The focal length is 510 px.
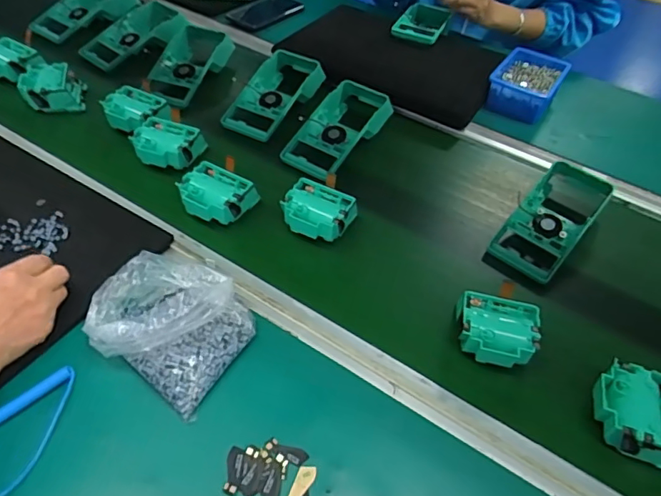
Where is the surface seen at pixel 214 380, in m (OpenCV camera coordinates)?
(-0.104, 0.118, 0.454)

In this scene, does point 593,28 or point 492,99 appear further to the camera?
point 593,28

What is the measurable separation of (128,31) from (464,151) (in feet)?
2.034

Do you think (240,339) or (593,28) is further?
(593,28)

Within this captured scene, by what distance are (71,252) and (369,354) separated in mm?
335

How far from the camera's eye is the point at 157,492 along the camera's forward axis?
15.79 inches

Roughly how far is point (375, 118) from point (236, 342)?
405 mm

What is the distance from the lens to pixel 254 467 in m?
0.416

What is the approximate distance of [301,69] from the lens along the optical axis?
33.42 inches

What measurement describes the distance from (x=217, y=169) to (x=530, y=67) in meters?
0.579

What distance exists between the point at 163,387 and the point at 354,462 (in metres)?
0.176

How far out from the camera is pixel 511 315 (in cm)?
50.8

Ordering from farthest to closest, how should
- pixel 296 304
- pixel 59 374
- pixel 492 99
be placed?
pixel 492 99 > pixel 296 304 > pixel 59 374

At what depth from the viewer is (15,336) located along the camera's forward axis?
17.29 inches

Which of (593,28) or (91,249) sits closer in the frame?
(91,249)

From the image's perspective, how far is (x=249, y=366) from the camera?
18.63 inches

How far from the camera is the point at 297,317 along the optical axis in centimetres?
51.8

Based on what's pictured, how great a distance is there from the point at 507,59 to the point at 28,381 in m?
0.800

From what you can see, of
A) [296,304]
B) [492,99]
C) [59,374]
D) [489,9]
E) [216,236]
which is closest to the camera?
[59,374]

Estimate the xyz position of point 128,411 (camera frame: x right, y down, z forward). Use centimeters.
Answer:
(-17.5, 14.2, 44.1)

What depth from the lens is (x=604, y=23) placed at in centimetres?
98.6

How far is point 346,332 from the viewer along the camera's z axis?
0.516m

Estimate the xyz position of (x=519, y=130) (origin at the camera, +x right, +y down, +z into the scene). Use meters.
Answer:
(0.301, -0.187, 0.812)
